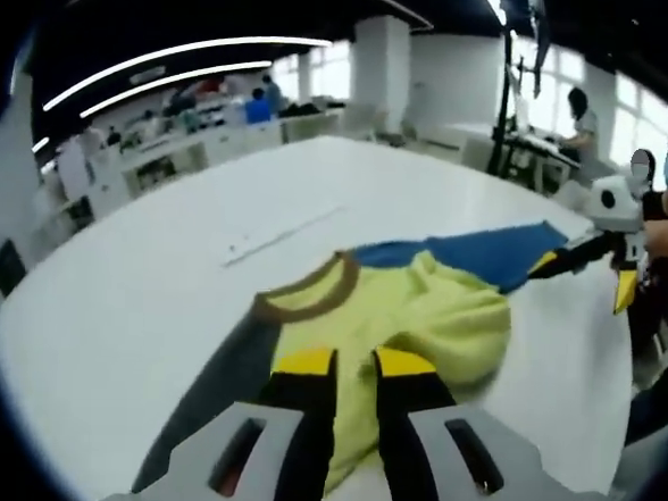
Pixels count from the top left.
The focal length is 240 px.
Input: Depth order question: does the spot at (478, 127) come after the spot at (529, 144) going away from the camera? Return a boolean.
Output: True
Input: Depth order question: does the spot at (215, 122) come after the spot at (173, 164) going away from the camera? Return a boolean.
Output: True
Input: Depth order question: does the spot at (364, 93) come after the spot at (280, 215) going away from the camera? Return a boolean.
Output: True
